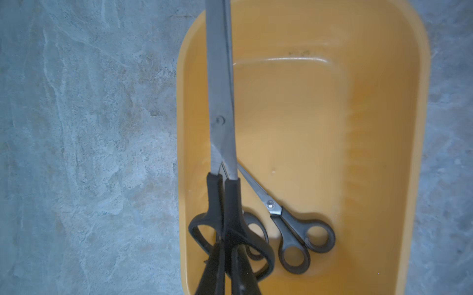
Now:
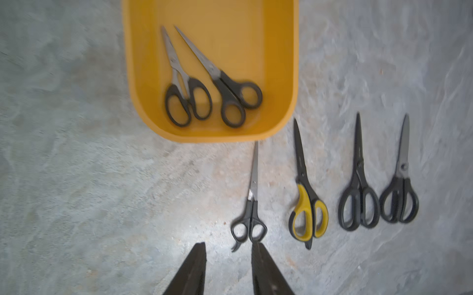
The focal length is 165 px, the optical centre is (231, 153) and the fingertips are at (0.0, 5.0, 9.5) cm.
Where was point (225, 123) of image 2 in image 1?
[283, 266]
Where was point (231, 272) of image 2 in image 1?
out of view
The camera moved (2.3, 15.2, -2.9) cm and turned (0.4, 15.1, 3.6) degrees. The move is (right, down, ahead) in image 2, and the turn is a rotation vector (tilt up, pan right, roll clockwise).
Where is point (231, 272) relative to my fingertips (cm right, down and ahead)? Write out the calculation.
Same point in image 1: out of view, so can't triangulate
Depth by eye ≈ 24.2 cm
Right of the camera ≈ 0.1 cm
Down from the camera ≈ 16.3 cm
Offset = (right, down, depth) − fingertips = (0.1, 16.3, 24.2) − (0.0, 5.0, 9.5) = (0.1, 11.3, 14.7) cm
Between the fingers? no
